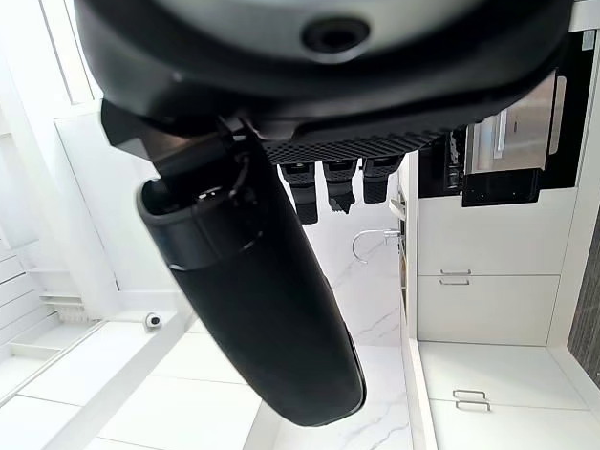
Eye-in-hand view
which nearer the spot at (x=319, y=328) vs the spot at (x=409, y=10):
The spot at (x=409, y=10).
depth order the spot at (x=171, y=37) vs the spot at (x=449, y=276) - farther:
The spot at (x=449, y=276).
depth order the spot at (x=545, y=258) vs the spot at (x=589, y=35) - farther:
The spot at (x=545, y=258).
